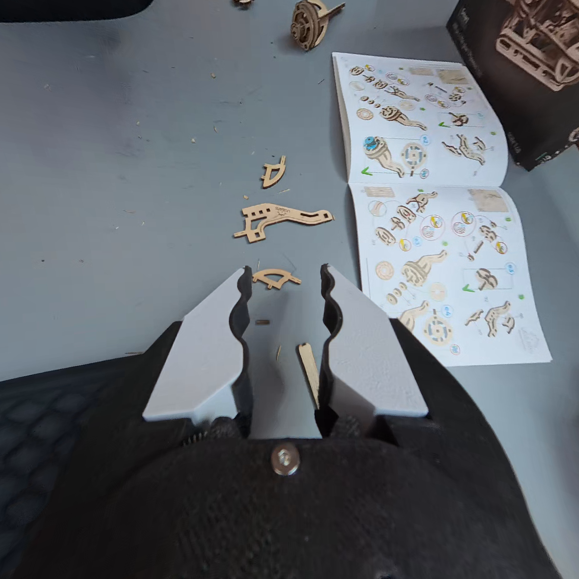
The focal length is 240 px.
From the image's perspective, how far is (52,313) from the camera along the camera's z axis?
0.161 m

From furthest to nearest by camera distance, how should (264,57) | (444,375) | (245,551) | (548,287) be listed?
(264,57) > (548,287) > (444,375) > (245,551)

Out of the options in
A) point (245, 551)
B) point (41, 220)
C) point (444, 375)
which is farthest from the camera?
point (41, 220)

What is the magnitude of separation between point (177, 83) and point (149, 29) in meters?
0.072

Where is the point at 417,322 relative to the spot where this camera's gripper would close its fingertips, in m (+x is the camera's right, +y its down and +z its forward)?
(0.097, 0.038, 0.027)

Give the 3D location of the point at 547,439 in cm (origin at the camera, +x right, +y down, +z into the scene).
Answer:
(17.8, 10.4, 16.8)

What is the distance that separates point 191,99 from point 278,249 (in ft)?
0.529

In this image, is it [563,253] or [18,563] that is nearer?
[18,563]

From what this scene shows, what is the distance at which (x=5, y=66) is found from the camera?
20.6 centimetres

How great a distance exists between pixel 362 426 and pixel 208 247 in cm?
15.8

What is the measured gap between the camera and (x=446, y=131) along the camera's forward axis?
210 millimetres

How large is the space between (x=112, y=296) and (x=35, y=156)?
132mm

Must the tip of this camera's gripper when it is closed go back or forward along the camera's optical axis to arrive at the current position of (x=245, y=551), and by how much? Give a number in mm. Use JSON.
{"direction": "back", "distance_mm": 114}

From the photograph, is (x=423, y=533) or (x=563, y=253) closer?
(x=423, y=533)

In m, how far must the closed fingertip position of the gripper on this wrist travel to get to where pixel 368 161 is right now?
0.125

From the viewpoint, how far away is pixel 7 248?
0.554 feet

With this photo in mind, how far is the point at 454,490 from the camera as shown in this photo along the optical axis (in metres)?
0.046

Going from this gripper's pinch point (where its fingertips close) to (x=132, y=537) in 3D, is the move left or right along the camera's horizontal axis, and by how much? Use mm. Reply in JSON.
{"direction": "left", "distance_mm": 25}

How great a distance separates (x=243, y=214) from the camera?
0.626 feet

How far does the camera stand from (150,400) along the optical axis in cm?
6.6

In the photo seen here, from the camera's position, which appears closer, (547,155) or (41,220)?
(41,220)

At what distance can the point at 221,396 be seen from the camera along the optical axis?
6.7 centimetres

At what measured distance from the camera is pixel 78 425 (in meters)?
0.131

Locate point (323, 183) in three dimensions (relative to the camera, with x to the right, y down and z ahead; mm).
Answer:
(29, -90, 206)

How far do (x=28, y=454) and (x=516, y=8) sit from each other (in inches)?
18.46

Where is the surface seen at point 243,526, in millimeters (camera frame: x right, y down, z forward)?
(-8, 41, 41)

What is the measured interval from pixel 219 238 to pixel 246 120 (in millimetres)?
116
